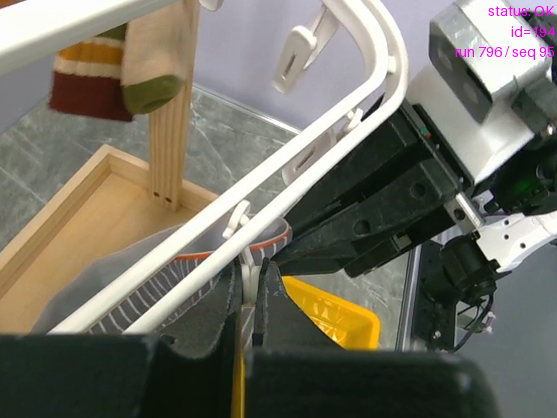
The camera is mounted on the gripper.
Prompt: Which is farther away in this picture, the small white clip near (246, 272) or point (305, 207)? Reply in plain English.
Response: Point (305, 207) is farther.

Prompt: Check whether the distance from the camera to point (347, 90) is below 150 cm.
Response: Yes.

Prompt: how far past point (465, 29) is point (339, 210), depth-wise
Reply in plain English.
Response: 6.0 cm more distance.

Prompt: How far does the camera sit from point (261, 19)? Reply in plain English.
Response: That's 72.5 cm.

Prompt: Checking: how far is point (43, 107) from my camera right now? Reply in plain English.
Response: About 67.8 cm from the camera.

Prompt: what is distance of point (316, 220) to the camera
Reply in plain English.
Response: Around 20.9 cm.

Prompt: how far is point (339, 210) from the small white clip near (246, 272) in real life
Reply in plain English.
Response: I'd say 9.3 cm.

